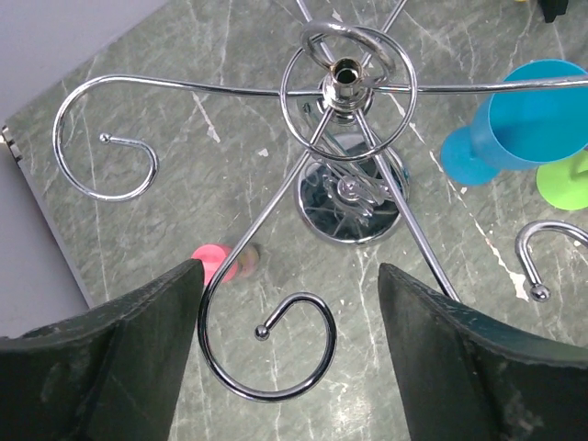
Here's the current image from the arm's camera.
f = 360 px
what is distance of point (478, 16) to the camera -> 44.8 centimetres
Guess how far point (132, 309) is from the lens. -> 9.2 centimetres
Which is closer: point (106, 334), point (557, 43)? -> point (106, 334)
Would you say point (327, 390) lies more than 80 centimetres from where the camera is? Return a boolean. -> false
